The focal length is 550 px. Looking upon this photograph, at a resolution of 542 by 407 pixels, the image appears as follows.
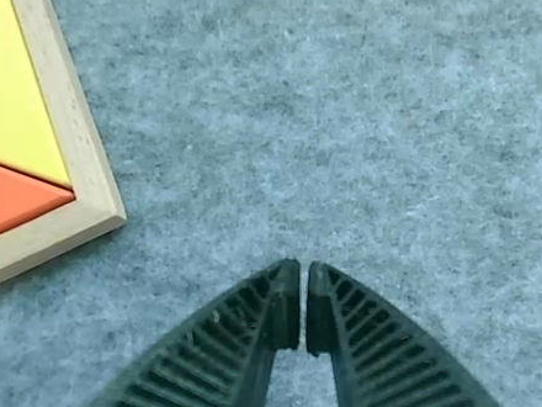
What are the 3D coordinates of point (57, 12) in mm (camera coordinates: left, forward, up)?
(73, 198, 66)

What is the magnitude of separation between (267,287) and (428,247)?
5.5 centimetres

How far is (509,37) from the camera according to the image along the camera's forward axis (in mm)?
166

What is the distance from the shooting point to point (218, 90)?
0.584 feet

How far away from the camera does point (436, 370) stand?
9.1cm

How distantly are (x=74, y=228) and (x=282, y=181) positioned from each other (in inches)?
2.33

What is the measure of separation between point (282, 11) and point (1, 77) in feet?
0.294

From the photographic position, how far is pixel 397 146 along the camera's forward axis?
0.162 meters

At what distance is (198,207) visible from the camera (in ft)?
0.551

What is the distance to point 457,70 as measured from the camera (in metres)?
0.166

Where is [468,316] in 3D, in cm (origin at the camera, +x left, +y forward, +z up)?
(-5.3, 14.6, -3.0)

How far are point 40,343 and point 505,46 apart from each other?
0.532 feet

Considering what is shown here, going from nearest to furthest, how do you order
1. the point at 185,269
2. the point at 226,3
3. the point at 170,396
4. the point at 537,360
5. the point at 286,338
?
1. the point at 170,396
2. the point at 286,338
3. the point at 537,360
4. the point at 185,269
5. the point at 226,3

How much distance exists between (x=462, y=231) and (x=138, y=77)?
0.113 m

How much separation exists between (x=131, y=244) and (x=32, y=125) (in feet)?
0.154

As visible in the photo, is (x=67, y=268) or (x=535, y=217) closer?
(x=535, y=217)

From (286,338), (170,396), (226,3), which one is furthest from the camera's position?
(226,3)

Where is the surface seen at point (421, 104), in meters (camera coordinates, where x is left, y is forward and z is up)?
(-0.046, 0.165, 0.030)

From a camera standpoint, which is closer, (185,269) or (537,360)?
(537,360)

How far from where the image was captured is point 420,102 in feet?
0.540

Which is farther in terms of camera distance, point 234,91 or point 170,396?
point 234,91

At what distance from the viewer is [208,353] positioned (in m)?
0.101

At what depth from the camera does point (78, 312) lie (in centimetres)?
16.6
